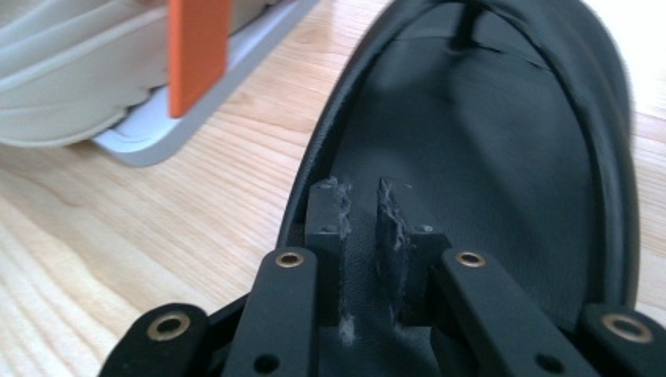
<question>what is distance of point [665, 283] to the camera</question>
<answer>Close to 11.5 centimetres.</answer>
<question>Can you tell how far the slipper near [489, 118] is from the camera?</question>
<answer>16.1 centimetres or so.</answer>
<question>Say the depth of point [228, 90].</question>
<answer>That's 19.1 centimetres.</answer>
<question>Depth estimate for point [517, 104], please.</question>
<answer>It's about 16.3 centimetres away.</answer>
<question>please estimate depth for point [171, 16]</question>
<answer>The camera is 14.9 centimetres from point [171, 16].</answer>
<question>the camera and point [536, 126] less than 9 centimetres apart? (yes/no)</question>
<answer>No</answer>
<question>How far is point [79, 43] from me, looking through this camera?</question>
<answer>Depth: 14.7 centimetres.</answer>
